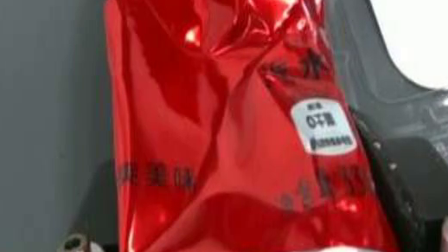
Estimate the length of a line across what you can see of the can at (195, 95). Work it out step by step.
True size: about 5.3 cm
Endpoints: (113, 102), (338, 84)
Size in pixels = sqrt((338 - 113)^2 + (102 - 84)^2) = 226 px
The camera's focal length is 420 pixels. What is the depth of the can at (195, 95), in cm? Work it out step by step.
Depth = focal length * true size / size in pixels = 420 * 5.3 / 226 = 9.8 cm
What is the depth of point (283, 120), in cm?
8.8
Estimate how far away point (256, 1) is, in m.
0.105
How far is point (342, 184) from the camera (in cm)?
8.3
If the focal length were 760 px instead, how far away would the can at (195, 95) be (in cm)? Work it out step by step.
Depth = focal length * true size / size in pixels = 760 * 5.3 / 226 = 17.8 cm
